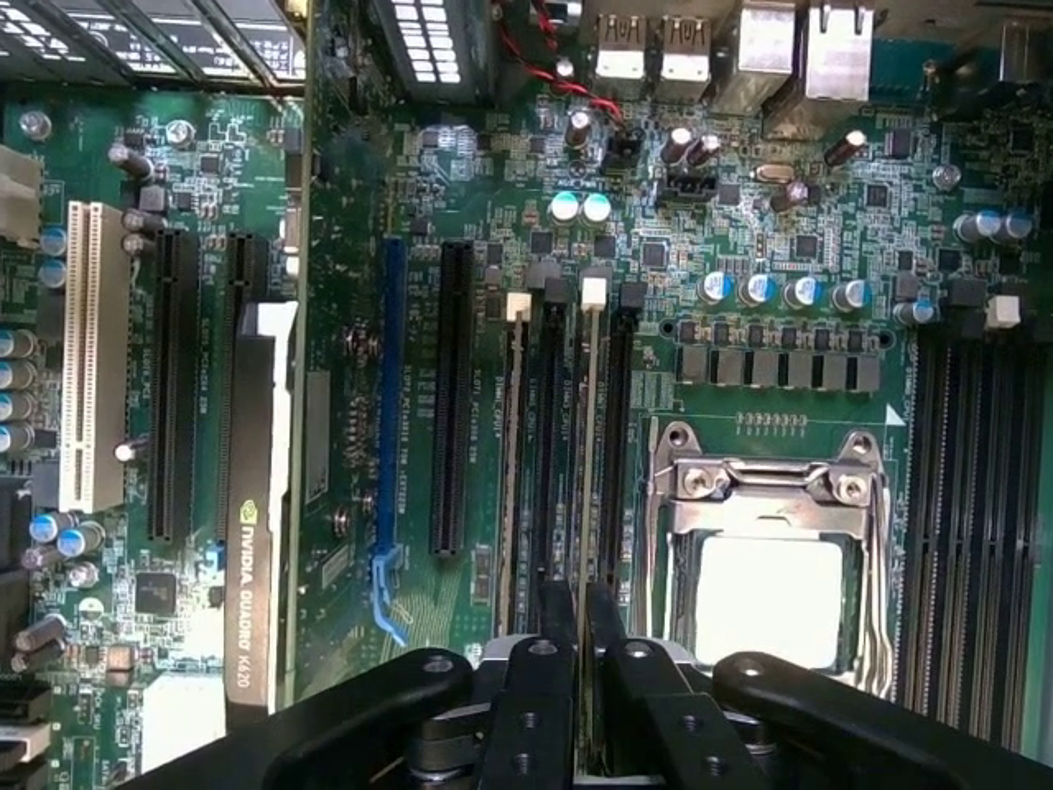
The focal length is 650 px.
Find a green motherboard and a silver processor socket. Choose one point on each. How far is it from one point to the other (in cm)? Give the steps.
Green motherboard: pixel (410, 198), depth ≈ 19.2 cm
Silver processor socket: pixel (772, 560), depth ≈ 18.9 cm
Gap in the image plane ≈ 15.1 cm
Depth gap = 19.2 − 18.9 = 0.3 cm
Distance = √(gap in the image plane² + depth gap²) = √(15.1² + 0.3²) = 15.1 cm
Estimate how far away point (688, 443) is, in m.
0.19
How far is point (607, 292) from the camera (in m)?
0.19
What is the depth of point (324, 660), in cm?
14.3
